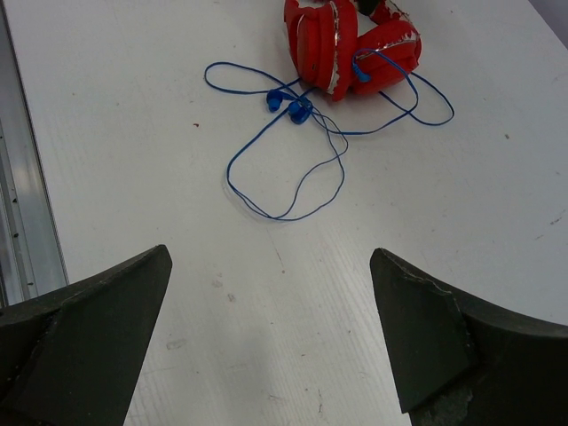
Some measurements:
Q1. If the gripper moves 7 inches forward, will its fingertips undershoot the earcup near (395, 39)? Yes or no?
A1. Yes

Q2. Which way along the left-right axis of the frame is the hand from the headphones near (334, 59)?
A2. Left

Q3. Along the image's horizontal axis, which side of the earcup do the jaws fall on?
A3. Left

